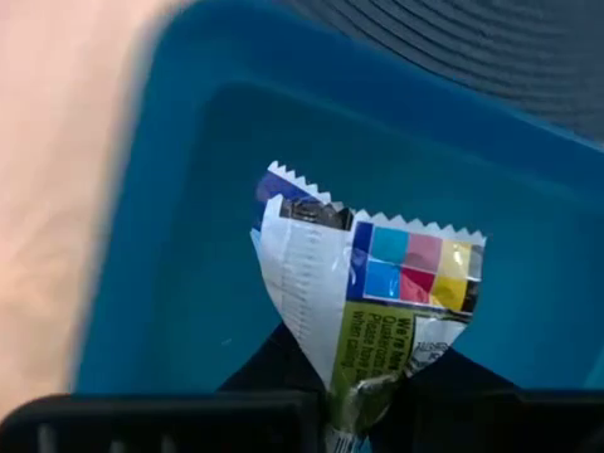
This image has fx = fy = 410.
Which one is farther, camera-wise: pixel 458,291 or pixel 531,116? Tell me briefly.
For pixel 458,291 versus pixel 531,116, the deeper object is pixel 531,116.
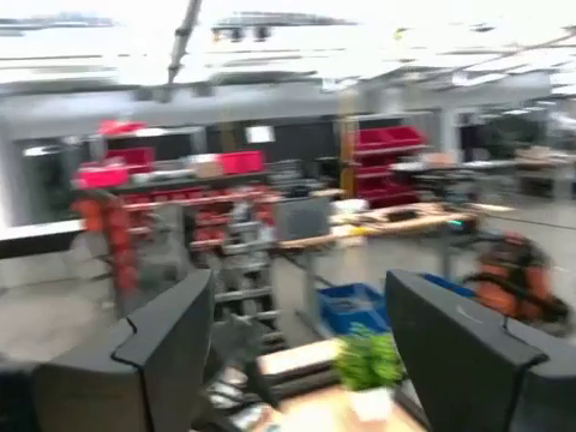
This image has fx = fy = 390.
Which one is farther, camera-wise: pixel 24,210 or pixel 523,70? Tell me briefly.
For pixel 24,210 versus pixel 523,70, the deeper object is pixel 523,70.
